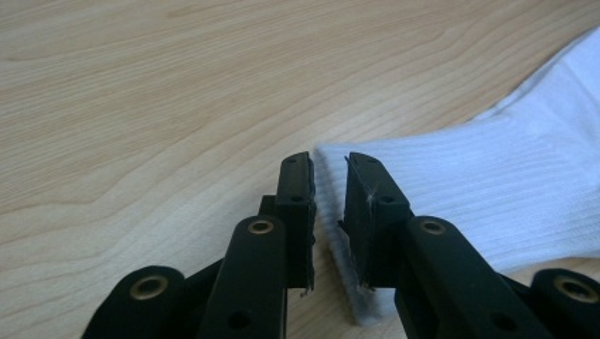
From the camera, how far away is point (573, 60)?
0.600ft

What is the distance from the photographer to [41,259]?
0.398 ft

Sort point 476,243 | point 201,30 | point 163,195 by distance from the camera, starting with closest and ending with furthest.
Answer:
point 476,243 → point 163,195 → point 201,30

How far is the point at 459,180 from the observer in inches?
5.53

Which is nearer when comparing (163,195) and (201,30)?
(163,195)

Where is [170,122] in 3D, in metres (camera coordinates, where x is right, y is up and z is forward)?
(-0.066, 0.024, 0.155)

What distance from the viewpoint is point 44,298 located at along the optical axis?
11.5cm

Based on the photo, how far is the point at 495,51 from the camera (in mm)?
190

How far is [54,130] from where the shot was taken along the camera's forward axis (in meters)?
0.150

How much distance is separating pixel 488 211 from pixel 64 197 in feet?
0.612

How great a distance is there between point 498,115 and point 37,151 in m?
0.231

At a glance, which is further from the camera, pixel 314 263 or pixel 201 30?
pixel 201 30

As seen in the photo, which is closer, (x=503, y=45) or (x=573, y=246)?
(x=573, y=246)

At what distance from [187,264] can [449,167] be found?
0.404 feet

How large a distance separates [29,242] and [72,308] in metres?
0.036

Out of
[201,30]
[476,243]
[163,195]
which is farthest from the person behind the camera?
[201,30]

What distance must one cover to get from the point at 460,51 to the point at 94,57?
0.218 metres

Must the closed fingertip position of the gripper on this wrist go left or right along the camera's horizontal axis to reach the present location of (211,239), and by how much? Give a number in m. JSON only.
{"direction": "left", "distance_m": 0.046}

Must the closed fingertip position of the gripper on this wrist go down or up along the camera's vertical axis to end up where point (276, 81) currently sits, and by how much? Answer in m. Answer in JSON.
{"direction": "up", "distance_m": 0.057}

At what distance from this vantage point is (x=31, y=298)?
0.375 feet

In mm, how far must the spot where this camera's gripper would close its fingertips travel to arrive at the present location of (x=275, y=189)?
33

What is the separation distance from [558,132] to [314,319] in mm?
154

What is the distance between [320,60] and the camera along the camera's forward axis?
7.09 inches

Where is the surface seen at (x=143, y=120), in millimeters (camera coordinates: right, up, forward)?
(-79, 25, 155)

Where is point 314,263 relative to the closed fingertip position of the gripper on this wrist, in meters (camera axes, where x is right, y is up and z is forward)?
(-0.004, -0.028, 0.004)

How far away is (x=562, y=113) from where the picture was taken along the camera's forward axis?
0.163 metres

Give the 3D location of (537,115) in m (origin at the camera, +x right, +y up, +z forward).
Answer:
(0.126, 0.029, 0.162)
